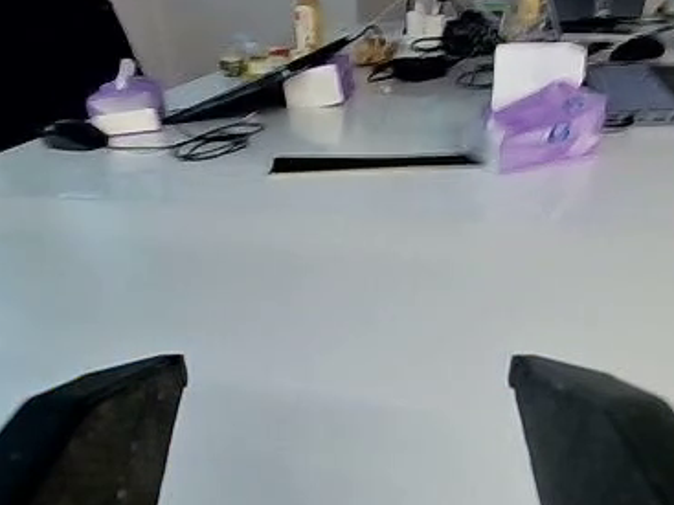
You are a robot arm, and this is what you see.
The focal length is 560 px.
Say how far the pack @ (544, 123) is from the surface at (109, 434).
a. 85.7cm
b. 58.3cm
b
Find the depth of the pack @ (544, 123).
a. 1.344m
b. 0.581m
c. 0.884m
b
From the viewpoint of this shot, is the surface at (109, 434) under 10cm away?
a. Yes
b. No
a
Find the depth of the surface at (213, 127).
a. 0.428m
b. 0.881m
b
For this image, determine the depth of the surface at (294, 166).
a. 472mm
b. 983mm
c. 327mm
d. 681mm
d
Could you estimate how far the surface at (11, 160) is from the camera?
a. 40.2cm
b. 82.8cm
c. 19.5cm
b
